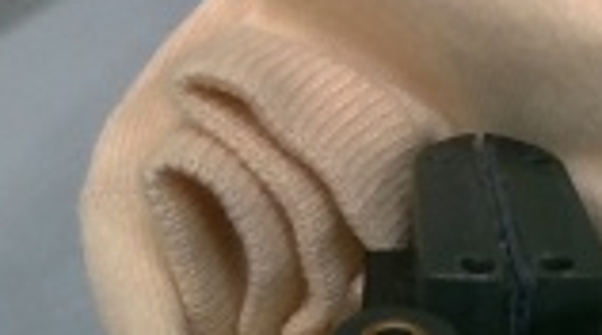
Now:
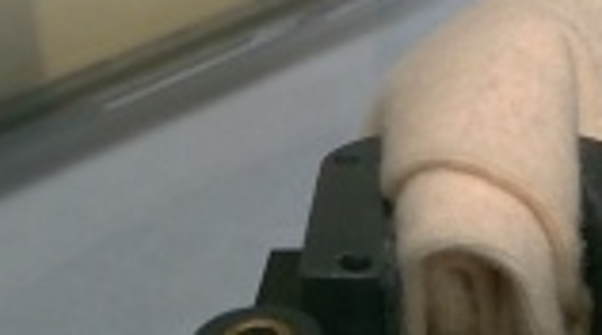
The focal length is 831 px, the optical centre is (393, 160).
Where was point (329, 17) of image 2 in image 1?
out of view
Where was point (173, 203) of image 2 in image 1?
out of view
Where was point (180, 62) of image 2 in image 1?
out of view
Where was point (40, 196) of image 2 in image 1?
out of view
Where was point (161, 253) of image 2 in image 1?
out of view
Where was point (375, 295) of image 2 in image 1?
on the gripper
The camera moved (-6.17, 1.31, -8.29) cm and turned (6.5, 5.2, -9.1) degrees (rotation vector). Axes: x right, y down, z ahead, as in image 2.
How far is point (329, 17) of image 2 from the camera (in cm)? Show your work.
In image 1: out of view, so can't triangulate
Depth by eye ≈ 22.1 cm
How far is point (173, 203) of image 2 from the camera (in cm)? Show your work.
In image 1: out of view, so can't triangulate
Depth by eye ≈ 18.4 cm
